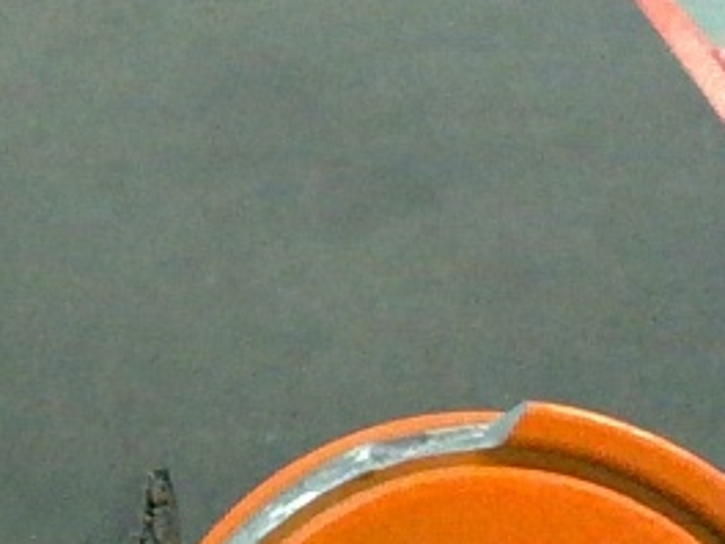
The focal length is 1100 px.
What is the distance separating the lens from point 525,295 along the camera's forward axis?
0.508 meters

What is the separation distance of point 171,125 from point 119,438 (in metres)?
0.256

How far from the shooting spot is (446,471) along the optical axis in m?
0.067

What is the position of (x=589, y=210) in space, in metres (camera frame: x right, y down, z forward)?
(0.114, -0.031, 0.577)

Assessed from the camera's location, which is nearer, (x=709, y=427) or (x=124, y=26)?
(x=709, y=427)

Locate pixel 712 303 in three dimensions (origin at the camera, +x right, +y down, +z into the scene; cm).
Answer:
(15.9, 1.5, 51.7)

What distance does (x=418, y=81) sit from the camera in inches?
27.15

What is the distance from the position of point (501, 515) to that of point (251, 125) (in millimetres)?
571

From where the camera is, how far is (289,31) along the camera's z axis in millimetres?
739

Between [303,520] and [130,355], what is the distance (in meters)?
0.389

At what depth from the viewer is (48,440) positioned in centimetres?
39.9

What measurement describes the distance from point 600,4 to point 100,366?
20.92 inches

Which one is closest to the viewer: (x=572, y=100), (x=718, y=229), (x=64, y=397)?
(x=64, y=397)

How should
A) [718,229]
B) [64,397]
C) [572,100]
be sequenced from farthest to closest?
1. [572,100]
2. [718,229]
3. [64,397]

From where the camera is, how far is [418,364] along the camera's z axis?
45.9cm

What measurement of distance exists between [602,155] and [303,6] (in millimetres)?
258

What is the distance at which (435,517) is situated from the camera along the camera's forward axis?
0.215 feet

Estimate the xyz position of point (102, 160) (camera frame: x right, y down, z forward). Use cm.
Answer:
(-13.8, -5.8, 57.5)

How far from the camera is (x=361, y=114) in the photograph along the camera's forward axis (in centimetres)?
64.6

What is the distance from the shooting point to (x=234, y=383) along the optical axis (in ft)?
1.432

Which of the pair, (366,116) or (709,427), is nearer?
(709,427)

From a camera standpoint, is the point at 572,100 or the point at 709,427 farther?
the point at 572,100
